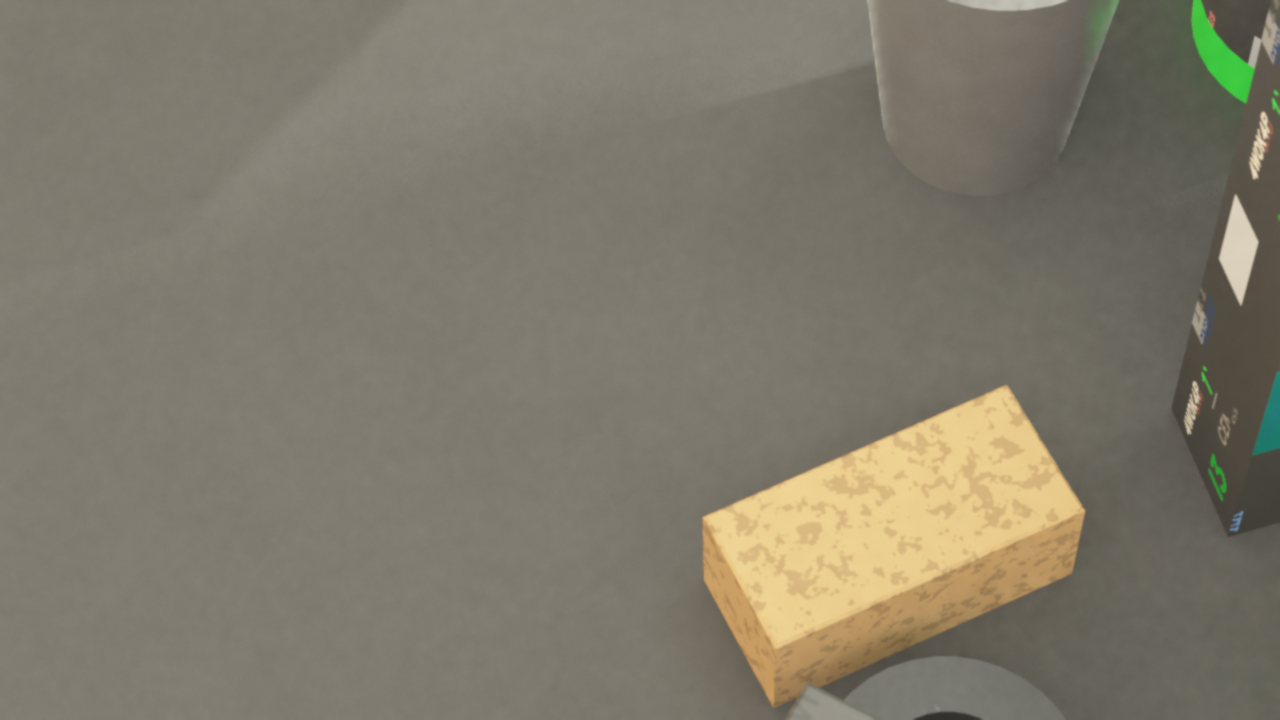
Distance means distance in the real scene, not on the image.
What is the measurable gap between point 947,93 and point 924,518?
0.103 metres

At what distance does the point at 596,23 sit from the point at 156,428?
0.504 feet

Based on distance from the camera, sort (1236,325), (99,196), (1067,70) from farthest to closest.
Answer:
(99,196) → (1067,70) → (1236,325)

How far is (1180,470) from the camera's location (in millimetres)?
731

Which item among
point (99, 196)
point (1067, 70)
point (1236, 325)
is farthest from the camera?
point (99, 196)

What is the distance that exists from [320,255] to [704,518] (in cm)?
13.1

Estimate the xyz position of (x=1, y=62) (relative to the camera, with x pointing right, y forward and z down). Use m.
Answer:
(-0.160, 0.797, -0.074)

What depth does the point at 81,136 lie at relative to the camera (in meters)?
0.785

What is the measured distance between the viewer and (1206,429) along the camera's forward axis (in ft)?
2.346

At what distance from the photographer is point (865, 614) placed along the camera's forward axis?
68.3 cm

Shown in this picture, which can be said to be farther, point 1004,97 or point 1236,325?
point 1004,97

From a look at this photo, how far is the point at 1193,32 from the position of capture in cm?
79.2

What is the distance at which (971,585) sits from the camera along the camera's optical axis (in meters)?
0.696

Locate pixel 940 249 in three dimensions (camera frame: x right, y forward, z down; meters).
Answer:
(0.072, 0.762, -0.026)

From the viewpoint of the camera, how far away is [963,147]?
748mm

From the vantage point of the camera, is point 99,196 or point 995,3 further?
point 99,196

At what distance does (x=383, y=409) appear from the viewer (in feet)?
2.441

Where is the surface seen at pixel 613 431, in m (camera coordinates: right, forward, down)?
(-0.006, 0.739, 0.017)

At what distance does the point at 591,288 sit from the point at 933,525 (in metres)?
0.116

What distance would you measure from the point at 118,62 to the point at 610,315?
145 millimetres

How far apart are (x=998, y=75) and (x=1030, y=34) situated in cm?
1.8

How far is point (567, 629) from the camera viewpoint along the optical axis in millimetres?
714

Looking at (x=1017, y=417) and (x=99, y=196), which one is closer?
(x=1017, y=417)
